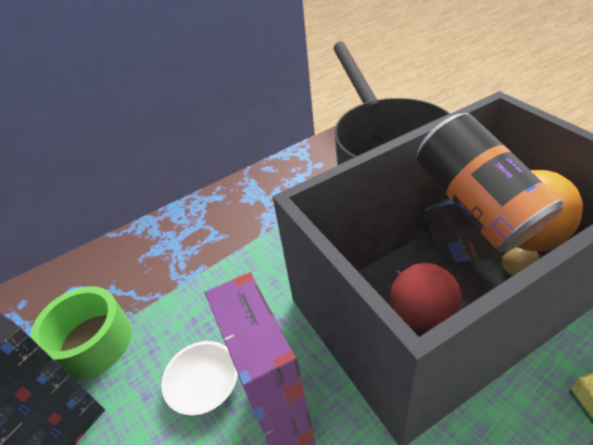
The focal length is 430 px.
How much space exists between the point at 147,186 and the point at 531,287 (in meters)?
0.72

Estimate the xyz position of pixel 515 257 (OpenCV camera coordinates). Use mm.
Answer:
(249, 40, 489)

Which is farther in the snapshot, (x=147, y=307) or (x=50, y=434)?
(x=147, y=307)

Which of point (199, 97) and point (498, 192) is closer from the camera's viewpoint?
point (498, 192)

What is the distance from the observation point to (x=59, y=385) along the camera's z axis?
0.39 m

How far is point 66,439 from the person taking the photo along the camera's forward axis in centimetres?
41.7

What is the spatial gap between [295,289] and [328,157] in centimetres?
30.6

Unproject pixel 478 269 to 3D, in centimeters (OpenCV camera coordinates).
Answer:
(22.2, 5.7, 52.4)

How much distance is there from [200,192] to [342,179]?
13.19 inches

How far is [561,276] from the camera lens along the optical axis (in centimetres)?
33.8

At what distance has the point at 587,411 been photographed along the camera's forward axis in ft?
1.29

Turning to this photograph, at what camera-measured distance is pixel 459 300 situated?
43.8 cm

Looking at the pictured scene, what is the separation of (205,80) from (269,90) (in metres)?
0.14

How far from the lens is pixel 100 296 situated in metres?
0.50

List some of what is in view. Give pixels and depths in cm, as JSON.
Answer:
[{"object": "bowl", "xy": [198, 378], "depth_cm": 46.1}, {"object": "can", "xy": [487, 182], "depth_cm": 36.6}, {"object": "box", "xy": [262, 361], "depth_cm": 27.6}]

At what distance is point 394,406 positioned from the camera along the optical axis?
35.8 cm

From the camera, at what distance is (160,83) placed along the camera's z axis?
0.76 m
